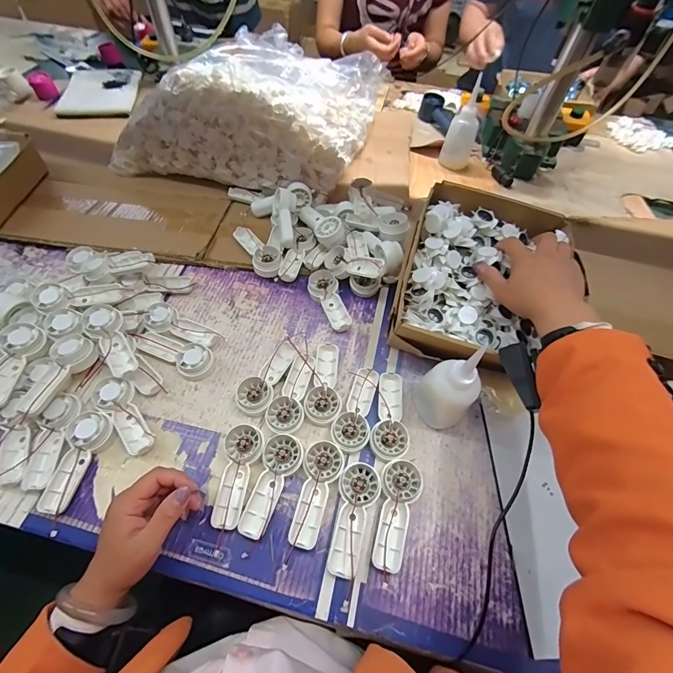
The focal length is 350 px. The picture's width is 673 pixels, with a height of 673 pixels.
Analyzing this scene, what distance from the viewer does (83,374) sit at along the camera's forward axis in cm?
47.0

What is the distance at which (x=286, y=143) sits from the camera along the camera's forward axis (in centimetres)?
66.0

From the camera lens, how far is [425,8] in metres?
1.097

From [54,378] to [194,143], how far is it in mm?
460

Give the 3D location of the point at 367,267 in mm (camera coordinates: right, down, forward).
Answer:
(47, -104, 530)

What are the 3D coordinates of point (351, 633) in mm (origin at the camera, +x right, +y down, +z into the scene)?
(14, 288, 340)

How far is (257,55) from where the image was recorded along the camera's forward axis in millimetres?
770

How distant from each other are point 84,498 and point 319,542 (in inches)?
10.58

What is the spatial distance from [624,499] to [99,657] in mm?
443

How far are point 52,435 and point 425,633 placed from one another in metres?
0.465

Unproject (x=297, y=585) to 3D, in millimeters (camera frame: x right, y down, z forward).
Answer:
(-40, 254, 357)

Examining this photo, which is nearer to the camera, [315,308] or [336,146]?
[315,308]

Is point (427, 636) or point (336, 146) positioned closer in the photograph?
point (427, 636)

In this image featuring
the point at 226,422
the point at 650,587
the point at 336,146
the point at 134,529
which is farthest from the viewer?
the point at 336,146

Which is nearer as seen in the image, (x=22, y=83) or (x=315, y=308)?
(x=315, y=308)

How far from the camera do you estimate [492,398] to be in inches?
17.89

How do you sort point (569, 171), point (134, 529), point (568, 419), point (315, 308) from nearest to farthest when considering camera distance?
point (568, 419), point (134, 529), point (315, 308), point (569, 171)

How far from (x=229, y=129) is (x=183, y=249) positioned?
0.763 feet

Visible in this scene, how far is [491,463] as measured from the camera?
42.8 cm

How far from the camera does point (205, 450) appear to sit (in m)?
0.428

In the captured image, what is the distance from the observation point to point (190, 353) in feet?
1.545

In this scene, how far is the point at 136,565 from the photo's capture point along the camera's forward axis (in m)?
0.314

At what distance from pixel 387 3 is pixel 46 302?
4.184 feet
